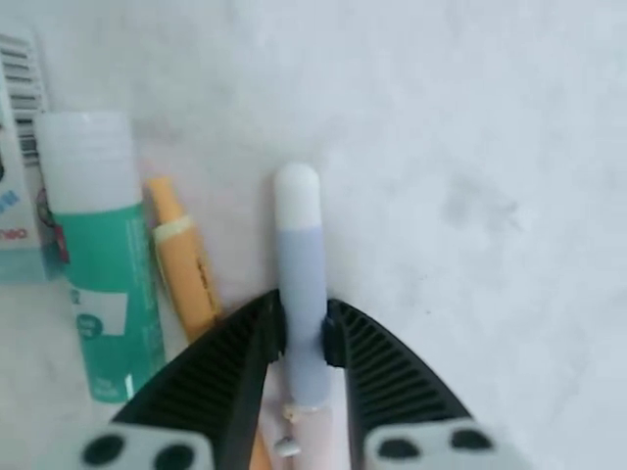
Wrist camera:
**What's the distance to the orange pencil seen at (181, 270) from the camera position?**
12.4 cm.

**What's the depth of the pale blue pen seen at (297, 264) in this frame?**
12.5 cm.

**Estimate the distance between the camera and the glue stick seen at (98, 264).**
11.1 cm.

**Point (40, 102) nearer to the lens than point (327, 442)? True or false?**
True.

